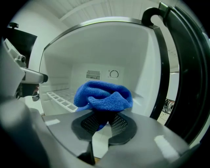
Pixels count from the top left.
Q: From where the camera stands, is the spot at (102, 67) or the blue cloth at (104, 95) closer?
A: The blue cloth at (104, 95).
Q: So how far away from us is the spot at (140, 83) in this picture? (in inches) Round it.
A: Approx. 3 inches.
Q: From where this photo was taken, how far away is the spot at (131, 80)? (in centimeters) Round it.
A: Approx. 11 centimeters.
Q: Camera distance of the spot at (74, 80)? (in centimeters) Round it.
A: Approx. 31 centimeters.
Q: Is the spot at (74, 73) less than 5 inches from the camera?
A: No.
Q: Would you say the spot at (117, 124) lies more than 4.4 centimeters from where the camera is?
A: Yes.
